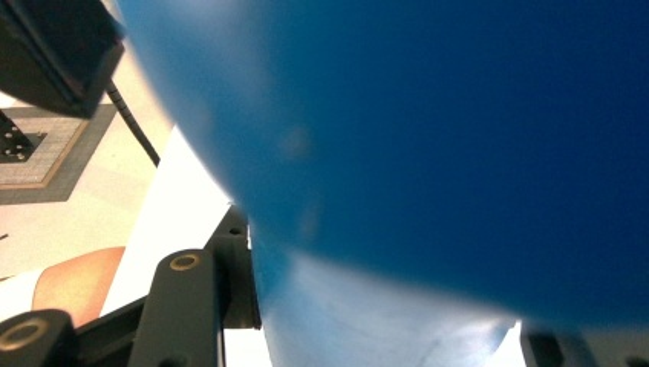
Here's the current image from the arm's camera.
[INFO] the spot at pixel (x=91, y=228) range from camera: 54.0 cm
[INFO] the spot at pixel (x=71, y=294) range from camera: 28.1 cm
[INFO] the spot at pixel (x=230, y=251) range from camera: 8.6 cm
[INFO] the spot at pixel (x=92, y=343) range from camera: 6.4 cm
